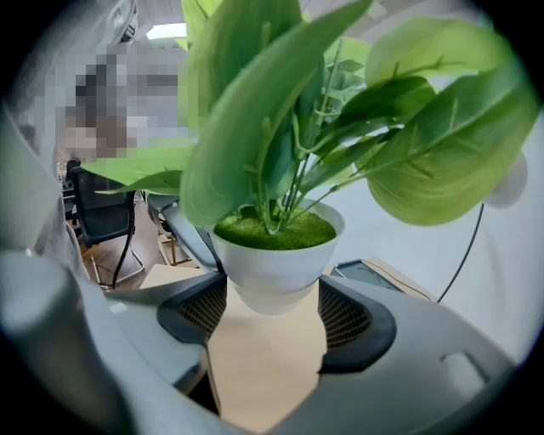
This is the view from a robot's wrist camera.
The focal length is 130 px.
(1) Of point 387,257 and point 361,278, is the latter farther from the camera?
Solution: Nope
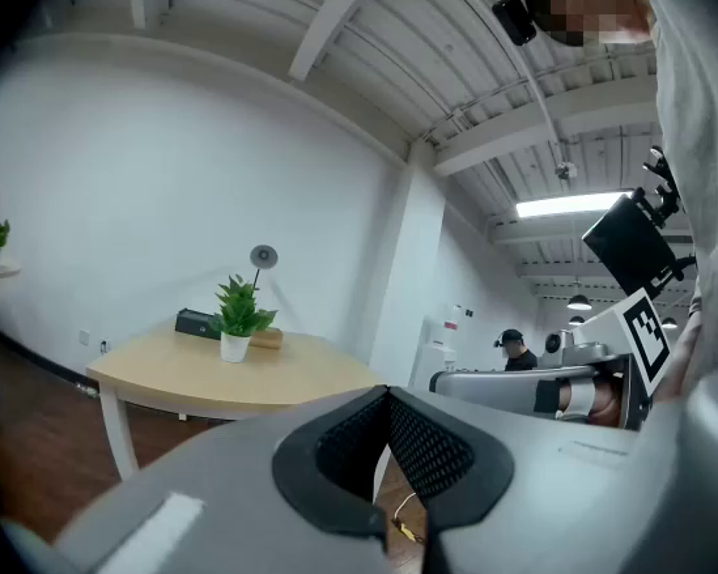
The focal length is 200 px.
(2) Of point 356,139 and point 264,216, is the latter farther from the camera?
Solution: Nope
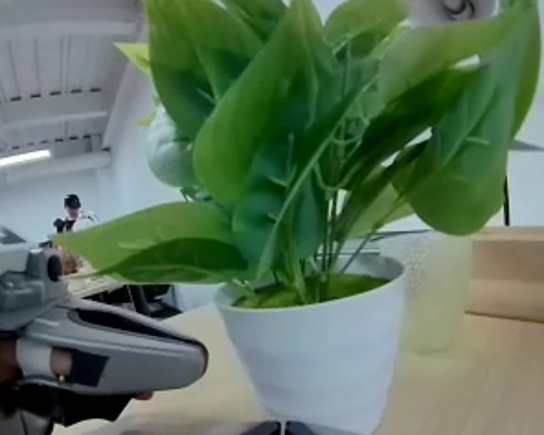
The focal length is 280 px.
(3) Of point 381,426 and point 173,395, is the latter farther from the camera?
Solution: Yep
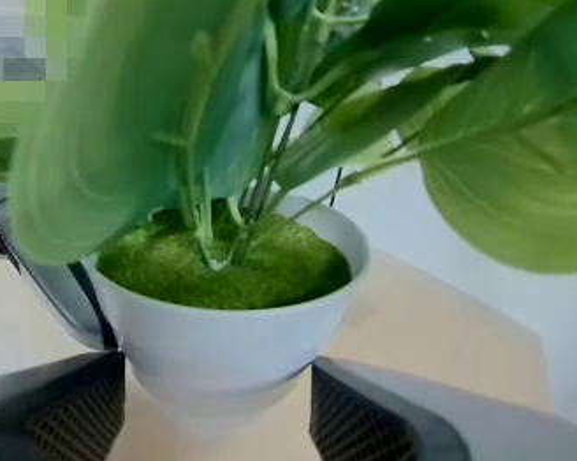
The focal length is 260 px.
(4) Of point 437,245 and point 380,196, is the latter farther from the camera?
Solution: Yep
